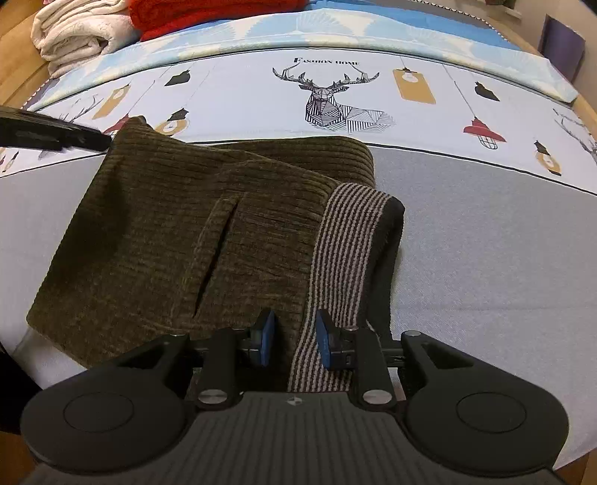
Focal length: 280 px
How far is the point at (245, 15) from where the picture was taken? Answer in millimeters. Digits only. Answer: 593
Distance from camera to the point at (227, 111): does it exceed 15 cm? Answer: yes
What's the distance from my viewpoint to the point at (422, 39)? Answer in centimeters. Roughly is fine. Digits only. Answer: 51
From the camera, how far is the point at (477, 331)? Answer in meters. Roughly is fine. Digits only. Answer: 0.20
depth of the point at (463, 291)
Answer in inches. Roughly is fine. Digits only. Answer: 9
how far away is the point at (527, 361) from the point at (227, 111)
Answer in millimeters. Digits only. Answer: 487
